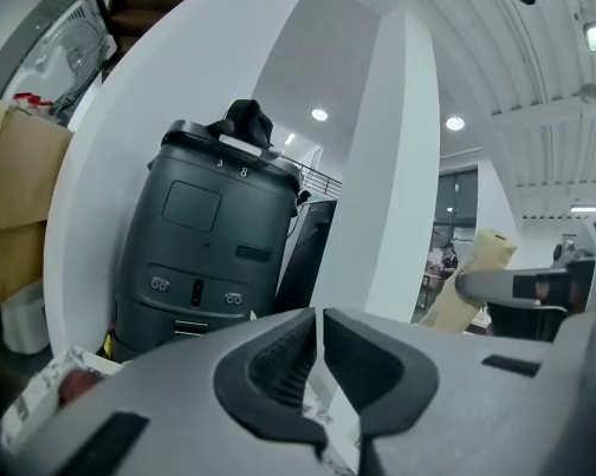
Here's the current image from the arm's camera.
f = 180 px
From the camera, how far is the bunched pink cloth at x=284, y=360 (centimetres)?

I can't spot any bunched pink cloth.

